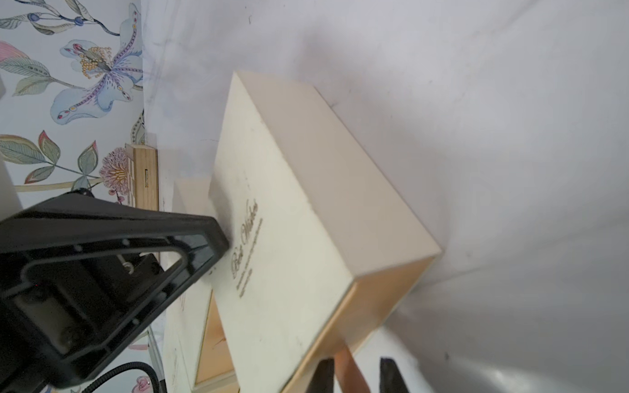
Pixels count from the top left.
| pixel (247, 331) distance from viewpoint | 12 cm |
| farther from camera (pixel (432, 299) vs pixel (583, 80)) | Pixel (432, 299) |
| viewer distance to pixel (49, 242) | 11 cm |
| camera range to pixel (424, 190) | 9 cm |
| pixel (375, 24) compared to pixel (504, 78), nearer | Pixel (504, 78) |
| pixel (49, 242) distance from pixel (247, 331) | 7 cm |
